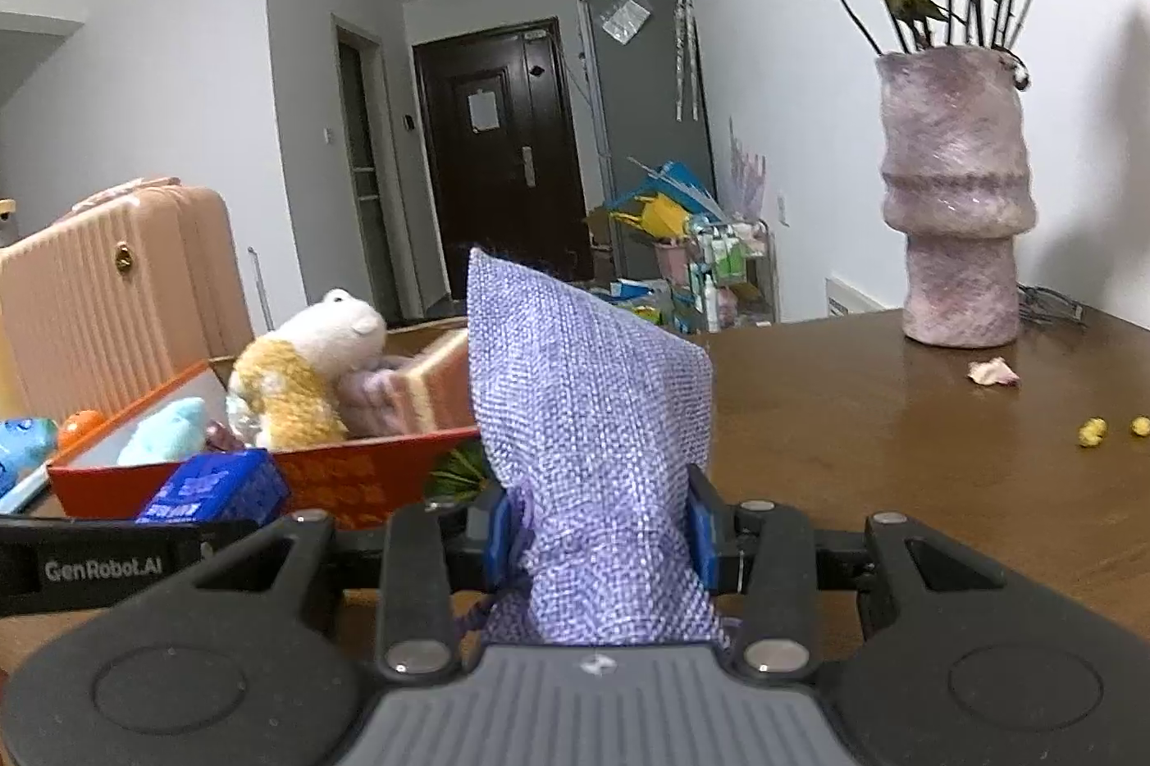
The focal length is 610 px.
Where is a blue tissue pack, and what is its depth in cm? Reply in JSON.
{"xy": [209, 487], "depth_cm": 18.9}
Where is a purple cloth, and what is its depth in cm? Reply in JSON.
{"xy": [591, 402], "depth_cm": 12.9}
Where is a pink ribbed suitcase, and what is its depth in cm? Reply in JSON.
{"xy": [127, 291], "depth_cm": 43.9}
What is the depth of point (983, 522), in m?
0.231
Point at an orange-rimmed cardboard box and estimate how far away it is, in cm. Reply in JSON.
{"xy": [368, 480], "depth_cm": 25.6}
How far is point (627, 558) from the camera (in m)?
0.100
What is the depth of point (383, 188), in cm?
388.7
